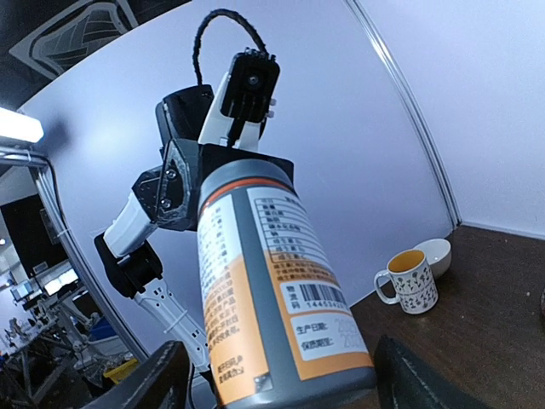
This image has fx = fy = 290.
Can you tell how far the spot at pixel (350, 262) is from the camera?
The distance from the camera to the spot at pixel (350, 262) is 30.1 inches.

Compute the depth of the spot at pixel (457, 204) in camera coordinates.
The distance from the camera to the spot at pixel (457, 204) is 30.8 inches.

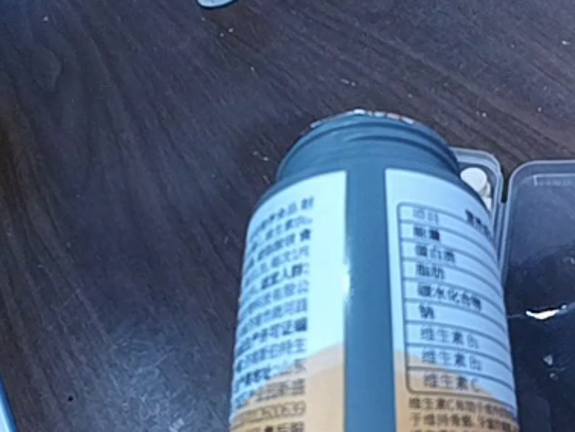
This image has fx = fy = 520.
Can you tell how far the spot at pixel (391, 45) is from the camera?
The distance from the camera to the spot at pixel (391, 45) is 10.0 inches.

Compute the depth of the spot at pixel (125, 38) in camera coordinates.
The distance from the camera to the spot at pixel (125, 38) is 12.8 inches.

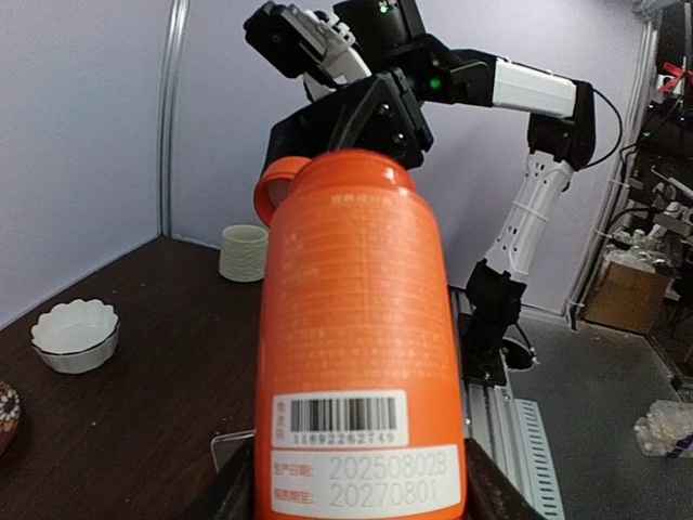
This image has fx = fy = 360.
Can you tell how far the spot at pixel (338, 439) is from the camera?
The distance from the camera to the spot at pixel (338, 439) is 2.5 inches.

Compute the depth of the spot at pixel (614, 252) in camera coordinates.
The distance from the camera to the spot at pixel (614, 252) is 26.5 inches.

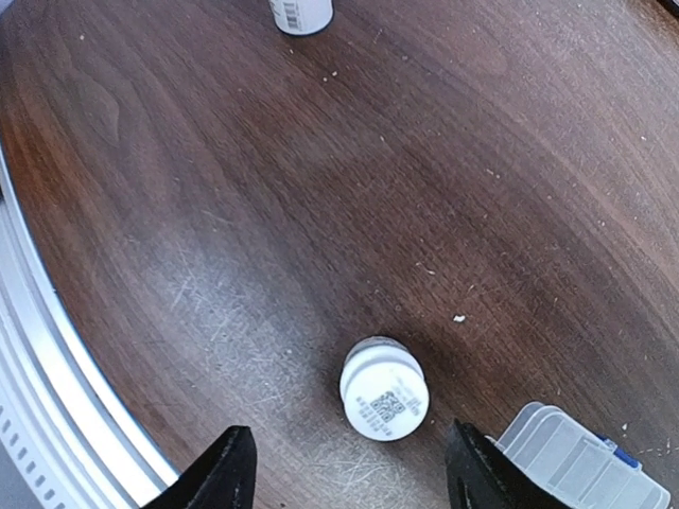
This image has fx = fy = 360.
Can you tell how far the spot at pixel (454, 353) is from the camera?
The distance from the camera to the spot at pixel (454, 353) is 5.9 inches.

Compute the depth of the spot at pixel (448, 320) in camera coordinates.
The distance from the camera to the spot at pixel (448, 320) is 5.9 inches.

